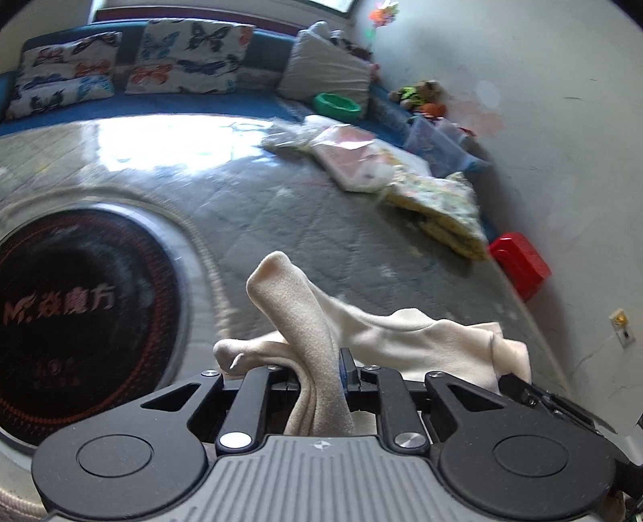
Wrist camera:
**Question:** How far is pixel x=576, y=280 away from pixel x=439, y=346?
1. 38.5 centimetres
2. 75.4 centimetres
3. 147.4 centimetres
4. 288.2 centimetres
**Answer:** 3.

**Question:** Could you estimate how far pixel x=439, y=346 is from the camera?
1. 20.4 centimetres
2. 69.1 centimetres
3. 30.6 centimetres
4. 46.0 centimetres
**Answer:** 1.

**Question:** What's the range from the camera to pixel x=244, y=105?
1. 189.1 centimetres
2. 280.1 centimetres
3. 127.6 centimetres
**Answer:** 3.

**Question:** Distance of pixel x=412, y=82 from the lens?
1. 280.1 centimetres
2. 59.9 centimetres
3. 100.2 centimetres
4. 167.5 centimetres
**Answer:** 4.

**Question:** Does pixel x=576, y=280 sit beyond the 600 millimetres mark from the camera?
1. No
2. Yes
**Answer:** 2.

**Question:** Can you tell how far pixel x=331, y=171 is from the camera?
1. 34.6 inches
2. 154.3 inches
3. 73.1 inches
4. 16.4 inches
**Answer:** 4.

